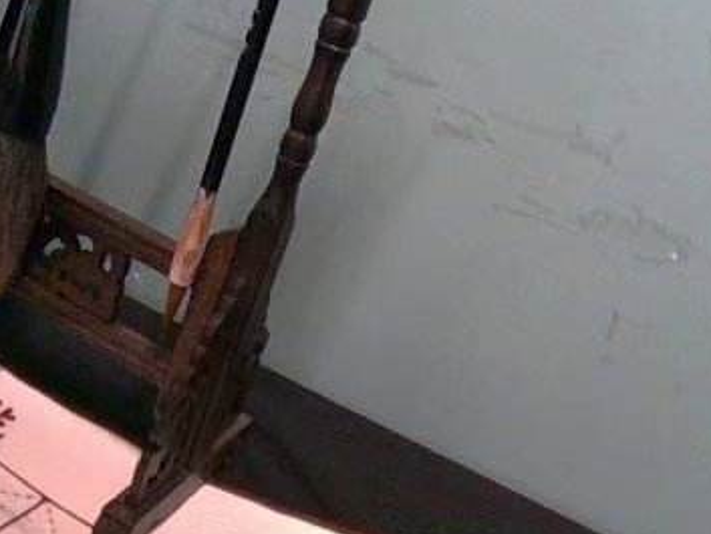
Looking through the camera, the point at 287,27 is about 40.2 centimetres away.
Along the camera's viewing axis, the point at 61,373 is 37.5 centimetres out.
The distance from the camera to the point at 244,285 is 28.8 centimetres.
